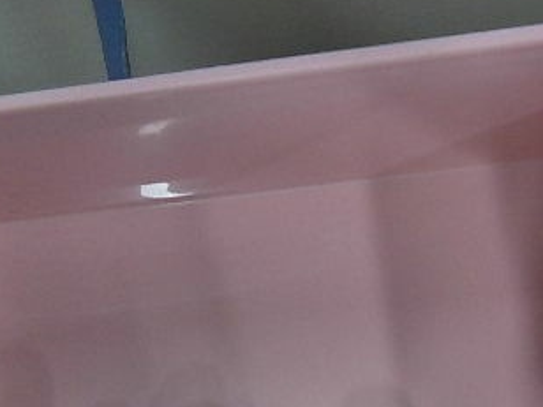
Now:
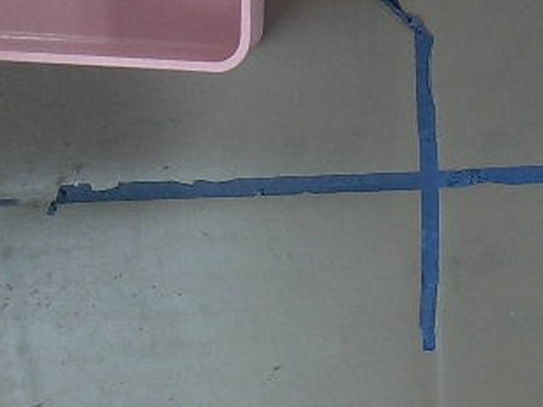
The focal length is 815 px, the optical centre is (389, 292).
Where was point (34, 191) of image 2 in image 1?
out of view
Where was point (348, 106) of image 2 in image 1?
out of view
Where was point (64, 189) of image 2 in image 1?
out of view
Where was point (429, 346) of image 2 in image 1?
out of view
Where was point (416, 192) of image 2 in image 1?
out of view
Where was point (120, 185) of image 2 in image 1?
out of view
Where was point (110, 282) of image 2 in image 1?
out of view
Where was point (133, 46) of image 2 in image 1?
out of view
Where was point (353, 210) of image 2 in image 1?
out of view
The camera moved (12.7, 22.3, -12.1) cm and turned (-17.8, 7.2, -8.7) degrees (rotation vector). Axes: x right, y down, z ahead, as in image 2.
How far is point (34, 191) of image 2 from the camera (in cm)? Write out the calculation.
Same point in image 1: out of view, so can't triangulate
Depth by eye: about 46.0 cm
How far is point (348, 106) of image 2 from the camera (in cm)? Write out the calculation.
Same point in image 1: out of view, so can't triangulate
Depth by eye: about 44.8 cm
